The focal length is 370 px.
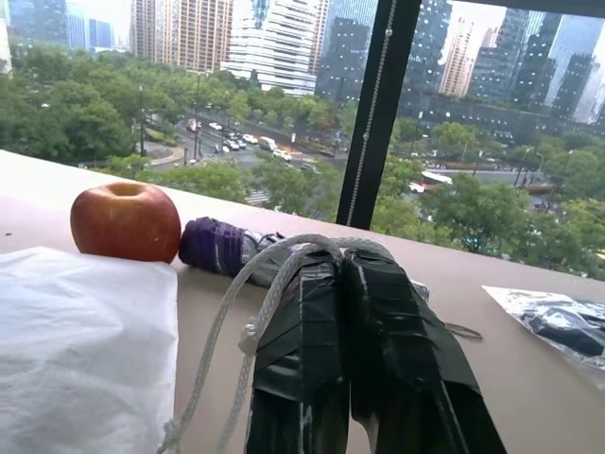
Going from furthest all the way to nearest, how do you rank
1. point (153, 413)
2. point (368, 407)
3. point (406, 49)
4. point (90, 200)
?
point (406, 49)
point (90, 200)
point (153, 413)
point (368, 407)

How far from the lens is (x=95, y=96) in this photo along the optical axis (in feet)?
3.507

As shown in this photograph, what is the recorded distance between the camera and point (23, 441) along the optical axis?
0.135 metres

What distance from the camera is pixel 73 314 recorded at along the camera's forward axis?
198 mm

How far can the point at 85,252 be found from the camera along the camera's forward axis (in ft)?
1.041

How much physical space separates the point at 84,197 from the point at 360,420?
0.324 meters

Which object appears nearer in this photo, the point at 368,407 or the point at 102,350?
the point at 368,407

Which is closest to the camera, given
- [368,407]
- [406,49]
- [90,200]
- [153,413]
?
[368,407]

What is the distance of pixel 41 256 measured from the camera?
26.0 cm

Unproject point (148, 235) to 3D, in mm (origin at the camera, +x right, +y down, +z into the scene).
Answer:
(-128, 8, 320)

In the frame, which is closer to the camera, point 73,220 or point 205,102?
point 73,220

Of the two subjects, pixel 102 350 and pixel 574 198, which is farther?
pixel 574 198

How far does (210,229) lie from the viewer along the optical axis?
0.351m

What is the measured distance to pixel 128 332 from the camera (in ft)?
0.641

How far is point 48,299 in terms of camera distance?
8.17 inches

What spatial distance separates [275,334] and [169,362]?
0.488ft

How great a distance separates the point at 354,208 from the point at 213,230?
0.578 metres

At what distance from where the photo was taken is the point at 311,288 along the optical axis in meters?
0.074

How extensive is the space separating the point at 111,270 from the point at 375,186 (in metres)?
0.681

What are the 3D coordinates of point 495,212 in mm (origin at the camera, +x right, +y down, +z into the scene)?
(475, -33, 892)

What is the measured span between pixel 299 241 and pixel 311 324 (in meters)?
0.034

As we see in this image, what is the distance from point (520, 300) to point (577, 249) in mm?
673

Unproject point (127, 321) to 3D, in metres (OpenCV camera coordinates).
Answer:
(-0.094, 0.052, 0.205)
